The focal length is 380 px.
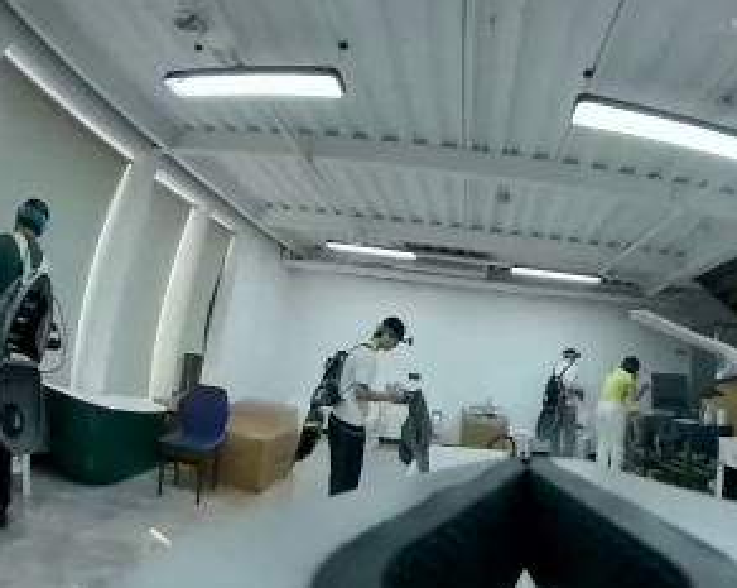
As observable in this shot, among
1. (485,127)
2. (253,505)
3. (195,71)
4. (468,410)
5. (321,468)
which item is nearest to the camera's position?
(195,71)

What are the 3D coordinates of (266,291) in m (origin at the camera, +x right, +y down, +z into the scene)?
(-1.412, -0.031, 5.559)

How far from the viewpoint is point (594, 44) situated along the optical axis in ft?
4.77

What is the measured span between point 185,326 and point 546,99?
431.0cm

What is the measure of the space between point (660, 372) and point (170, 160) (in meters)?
6.09

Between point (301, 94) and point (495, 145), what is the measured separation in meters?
1.42

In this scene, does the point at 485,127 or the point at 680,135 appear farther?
the point at 485,127

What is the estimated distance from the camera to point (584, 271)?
4.05 metres

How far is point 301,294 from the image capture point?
5.32 m

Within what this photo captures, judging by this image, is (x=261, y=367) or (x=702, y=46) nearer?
(x=702, y=46)

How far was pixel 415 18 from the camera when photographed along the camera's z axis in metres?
1.70

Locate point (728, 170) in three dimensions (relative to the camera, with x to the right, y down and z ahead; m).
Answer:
(2.615, -0.971, 1.913)

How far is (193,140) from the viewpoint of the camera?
342.1 centimetres

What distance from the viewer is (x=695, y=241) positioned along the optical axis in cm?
311.3

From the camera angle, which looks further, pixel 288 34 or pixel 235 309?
pixel 235 309

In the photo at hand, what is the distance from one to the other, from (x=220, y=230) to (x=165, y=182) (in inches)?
43.41

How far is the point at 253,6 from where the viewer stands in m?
1.88

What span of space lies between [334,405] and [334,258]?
9.489 feet

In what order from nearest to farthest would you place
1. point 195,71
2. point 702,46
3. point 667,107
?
1. point 702,46
2. point 667,107
3. point 195,71

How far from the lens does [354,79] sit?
2.30 meters

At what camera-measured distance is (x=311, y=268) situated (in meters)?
5.28

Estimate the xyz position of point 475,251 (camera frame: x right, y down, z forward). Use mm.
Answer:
(1245, -514, 4408)

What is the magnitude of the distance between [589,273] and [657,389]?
1.80 metres
